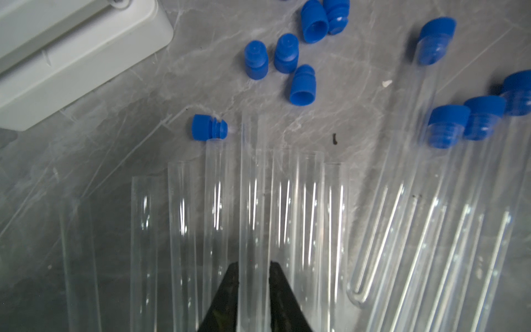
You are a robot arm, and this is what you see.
Q: Is the blue stopper seen at (286, 52) right of the gripper or left of it?
A: right
Q: How far is it, along the gripper's heading, from the fingertips to the blue stopper seen at (286, 52), in cm? Leave out the unit.
A: 6.5
Q: Wrist camera view: which way, up or down, to aim the gripper at the blue stopper seen at (286, 52)?
A: up
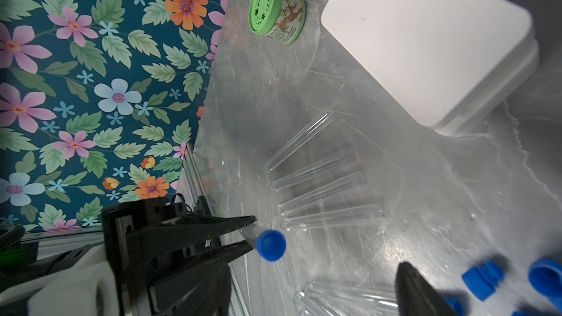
Q: Is the test tube seen at (326, 116) right of the gripper or left of it?
A: right
Q: How far is it, along the gripper's heading, from the fingertips to the white box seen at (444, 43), in cm? Leave out the unit.
A: 7.6
Q: Wrist camera view: which way, up or down, to aim the gripper at the blue stopper seen at (483, 277)?
A: down
